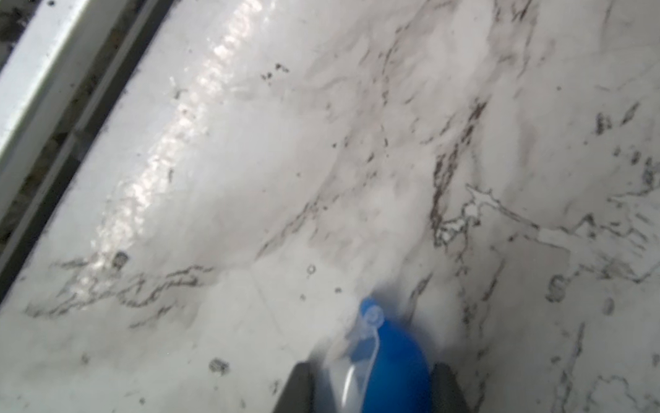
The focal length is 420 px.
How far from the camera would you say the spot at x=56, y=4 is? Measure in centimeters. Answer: about 9.5 centimeters
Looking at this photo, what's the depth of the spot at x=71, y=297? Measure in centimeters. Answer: about 10.5 centimeters
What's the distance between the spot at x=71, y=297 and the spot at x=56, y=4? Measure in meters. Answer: about 0.062 meters
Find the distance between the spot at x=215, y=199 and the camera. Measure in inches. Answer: about 3.9 inches
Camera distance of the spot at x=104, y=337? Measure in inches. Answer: about 4.2 inches
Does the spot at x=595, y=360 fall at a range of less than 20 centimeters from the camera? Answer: yes
